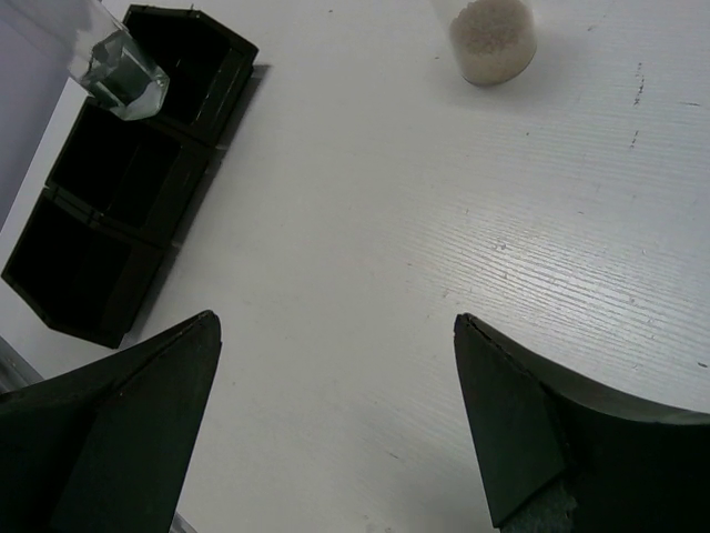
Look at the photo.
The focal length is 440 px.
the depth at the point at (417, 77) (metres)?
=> 0.395 m
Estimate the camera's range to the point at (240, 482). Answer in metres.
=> 0.386 m
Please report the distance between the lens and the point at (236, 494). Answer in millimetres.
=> 385 mm
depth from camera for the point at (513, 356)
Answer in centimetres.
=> 10.2 cm
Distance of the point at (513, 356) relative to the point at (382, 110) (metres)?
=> 0.349 m
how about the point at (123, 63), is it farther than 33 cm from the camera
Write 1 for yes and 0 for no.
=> 1
